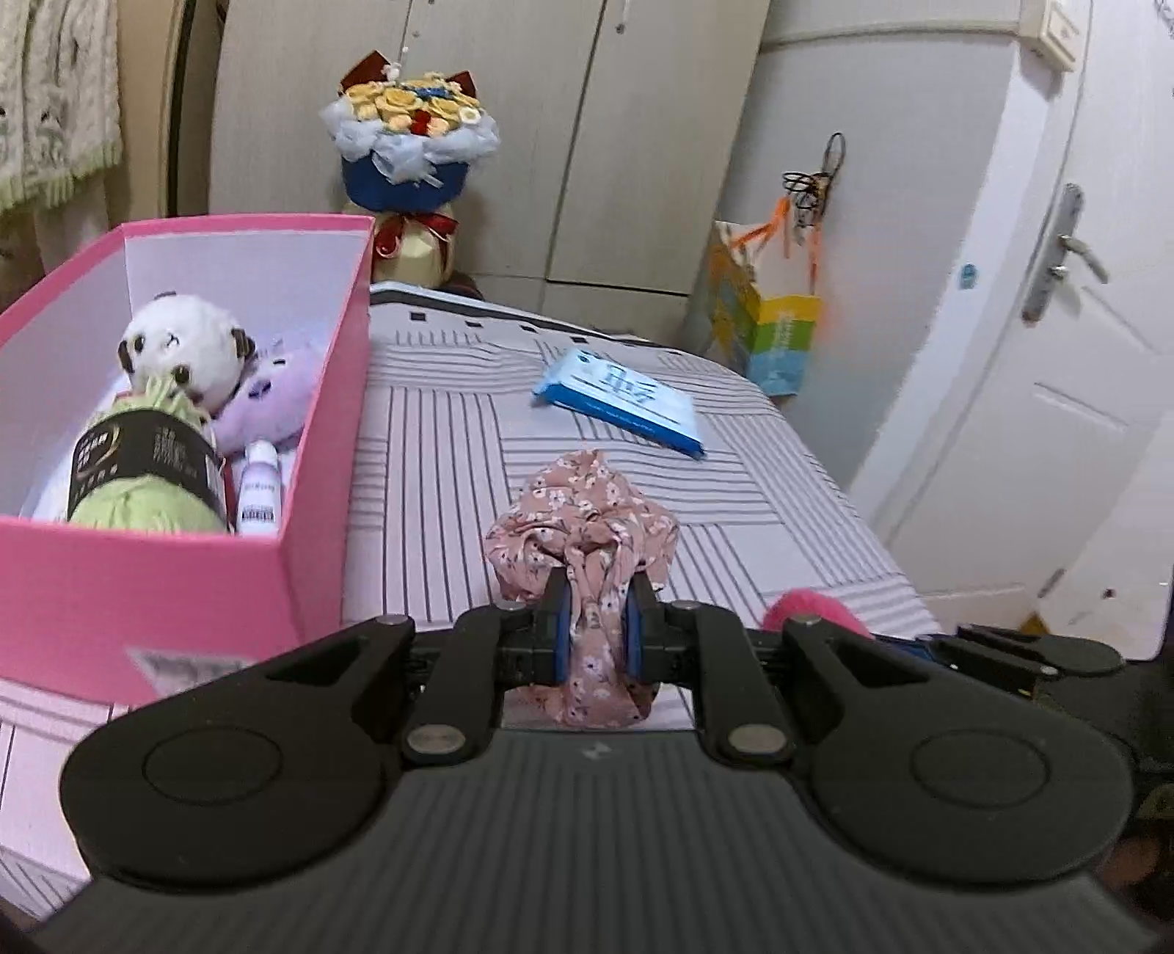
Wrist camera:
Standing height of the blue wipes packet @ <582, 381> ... 3.3 cm
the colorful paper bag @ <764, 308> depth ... 75.1 cm
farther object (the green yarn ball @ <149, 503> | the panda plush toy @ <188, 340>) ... the panda plush toy
